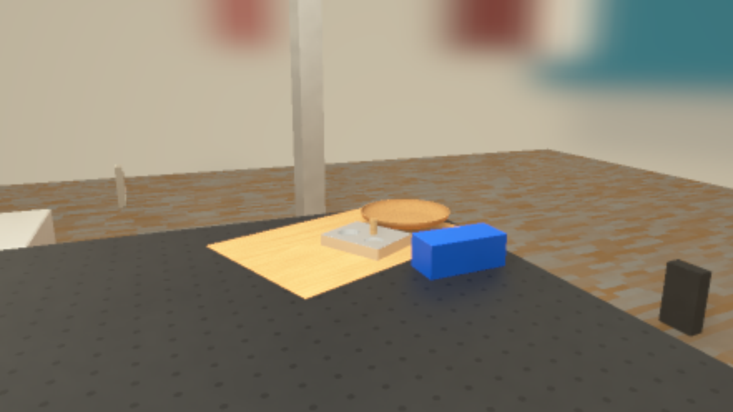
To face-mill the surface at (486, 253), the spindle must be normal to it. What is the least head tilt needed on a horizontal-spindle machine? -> 0°
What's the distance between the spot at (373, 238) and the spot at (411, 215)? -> 197 millimetres
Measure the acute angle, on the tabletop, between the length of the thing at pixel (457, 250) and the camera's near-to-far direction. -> 68°
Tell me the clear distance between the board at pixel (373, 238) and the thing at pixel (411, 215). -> 17 millimetres
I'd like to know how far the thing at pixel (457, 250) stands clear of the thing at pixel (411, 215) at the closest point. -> 119 millimetres
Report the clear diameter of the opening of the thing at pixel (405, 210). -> 166 millimetres
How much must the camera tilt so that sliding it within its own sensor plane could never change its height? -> 75°
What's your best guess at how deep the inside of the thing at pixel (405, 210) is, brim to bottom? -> 20 millimetres
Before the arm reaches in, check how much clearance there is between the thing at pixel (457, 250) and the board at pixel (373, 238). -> 50 millimetres
